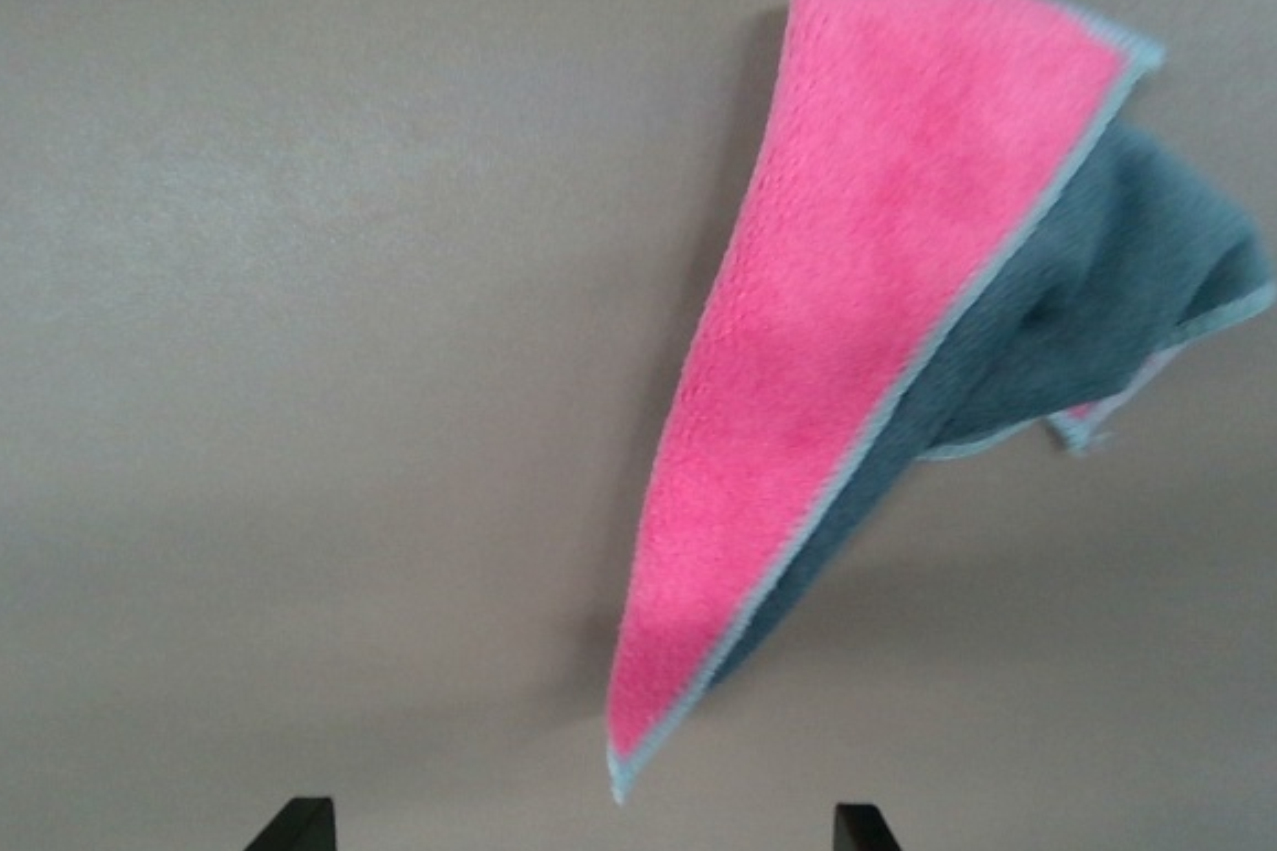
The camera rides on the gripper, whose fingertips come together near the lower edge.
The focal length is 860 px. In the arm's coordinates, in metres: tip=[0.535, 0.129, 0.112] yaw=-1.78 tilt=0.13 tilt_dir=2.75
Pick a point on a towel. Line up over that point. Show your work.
Towel: pixel (865, 351)
Where the gripper would land: (617, 638)
Offset right in the picture ≈ 0.069 m
Offset up in the picture ≈ 0.083 m
Picture right, in the arm's axes = (cos(yaw), sin(yaw)) = (cos(-1.78), sin(-1.78)) = (-0.208, -0.978)
Picture up, in the arm's axes = (-sin(yaw), cos(yaw)) = (0.978, -0.208)
Move = offset right × picture right + offset up × picture up = 0.069 × (-0.208, -0.978) + 0.083 × (0.978, -0.208) = (0.067, -0.085) m
Target = tip + move = (0.535, 0.129) + (0.067, -0.085) = (0.602, 0.044) m
Length of the move = √(0.067² + (-0.085)²) = 0.108 m
Lined up already (within 0.02 m)? 0.108 ≥ 0.02, so no
